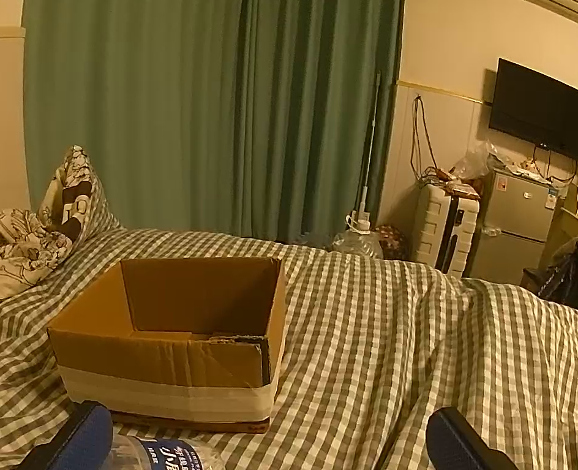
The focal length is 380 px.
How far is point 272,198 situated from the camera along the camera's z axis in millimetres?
2422

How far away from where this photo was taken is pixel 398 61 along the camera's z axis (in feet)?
6.573

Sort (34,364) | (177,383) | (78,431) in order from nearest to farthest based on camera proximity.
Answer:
1. (78,431)
2. (177,383)
3. (34,364)

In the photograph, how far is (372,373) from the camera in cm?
43.2

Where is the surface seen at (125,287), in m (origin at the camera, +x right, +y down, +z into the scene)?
(-0.222, 0.066, 0.475)

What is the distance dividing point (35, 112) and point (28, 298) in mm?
571

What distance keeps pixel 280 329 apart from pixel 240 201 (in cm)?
208.4

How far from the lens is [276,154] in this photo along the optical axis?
2.318 meters

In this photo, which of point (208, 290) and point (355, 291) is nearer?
point (208, 290)

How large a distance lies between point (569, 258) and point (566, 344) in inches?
37.26

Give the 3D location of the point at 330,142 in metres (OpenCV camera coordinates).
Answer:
(0.255, -0.567, 2.249)

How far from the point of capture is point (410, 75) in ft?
6.609

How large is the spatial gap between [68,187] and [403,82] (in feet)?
6.412

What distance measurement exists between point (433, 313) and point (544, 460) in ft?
0.958

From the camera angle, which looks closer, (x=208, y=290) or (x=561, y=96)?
(x=208, y=290)

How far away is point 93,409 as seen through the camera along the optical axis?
0.085 metres

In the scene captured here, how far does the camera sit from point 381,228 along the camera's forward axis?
2.094 metres

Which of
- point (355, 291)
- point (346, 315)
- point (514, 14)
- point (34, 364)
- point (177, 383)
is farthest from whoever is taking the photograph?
point (514, 14)

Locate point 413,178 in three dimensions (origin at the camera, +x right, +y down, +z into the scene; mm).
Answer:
(741, -356, 2167)

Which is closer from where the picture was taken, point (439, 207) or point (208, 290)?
point (208, 290)

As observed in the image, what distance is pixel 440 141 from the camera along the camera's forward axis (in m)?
2.058

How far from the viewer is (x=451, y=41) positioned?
1876 mm

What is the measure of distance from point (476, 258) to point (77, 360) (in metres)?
1.909
